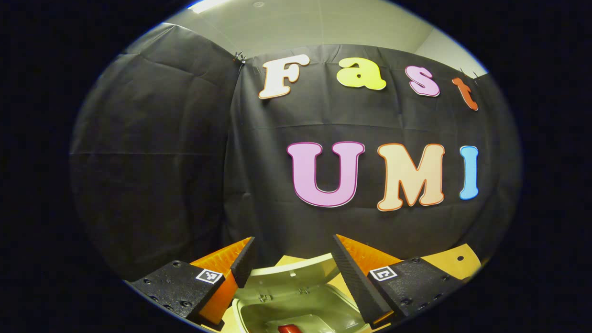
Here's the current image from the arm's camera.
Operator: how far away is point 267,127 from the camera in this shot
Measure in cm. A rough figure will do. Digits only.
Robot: 67
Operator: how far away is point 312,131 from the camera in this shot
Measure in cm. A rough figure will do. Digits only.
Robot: 60
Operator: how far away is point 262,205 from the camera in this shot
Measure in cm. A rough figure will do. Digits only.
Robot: 69
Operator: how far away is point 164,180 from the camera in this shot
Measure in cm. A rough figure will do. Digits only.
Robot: 35
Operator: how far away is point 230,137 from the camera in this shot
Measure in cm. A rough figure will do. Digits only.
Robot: 69
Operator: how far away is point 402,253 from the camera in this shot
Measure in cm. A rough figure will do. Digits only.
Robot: 48
